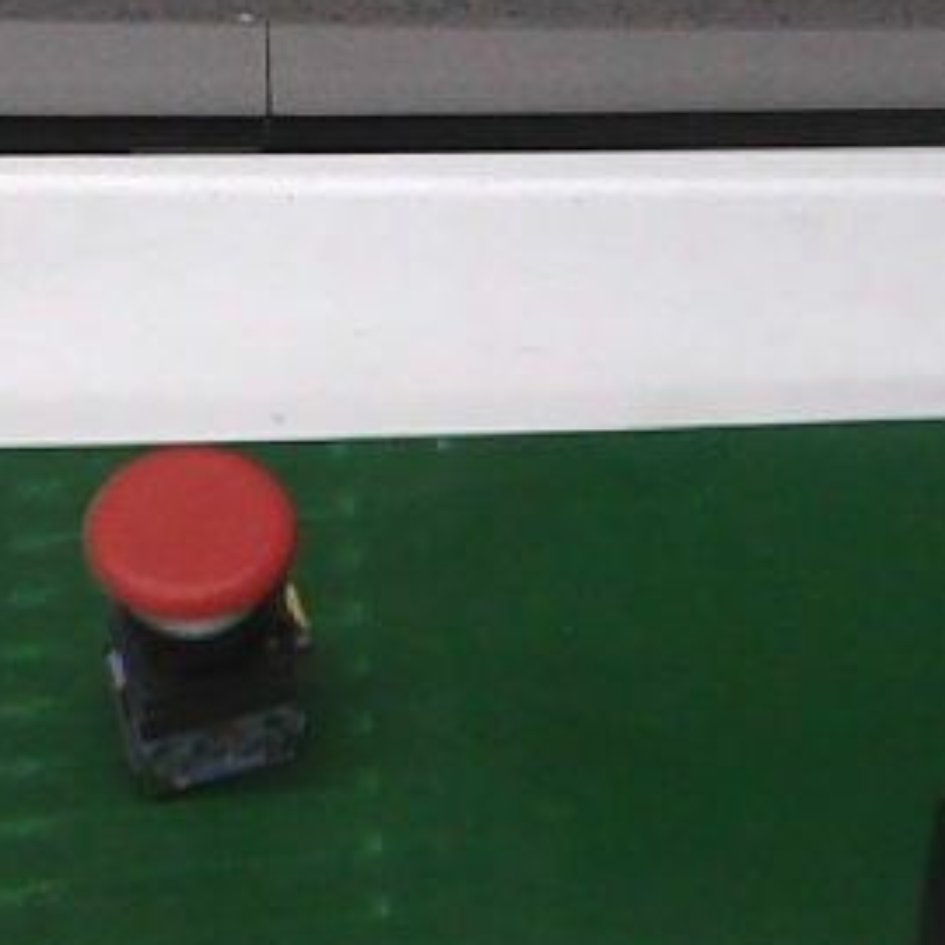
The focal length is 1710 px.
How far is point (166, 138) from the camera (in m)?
0.580
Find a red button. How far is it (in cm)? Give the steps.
Position in the image: (187, 537)
Endpoints: (85, 535), (295, 535)
Size in the image = 295 - 85 = 210 px
Physical size ≈ 3.8 cm
Distance = focal length * physical size / size in the image = 1710 * 3.8 / 210 = 30.9 cm
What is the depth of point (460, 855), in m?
0.352
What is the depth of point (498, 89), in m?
0.575
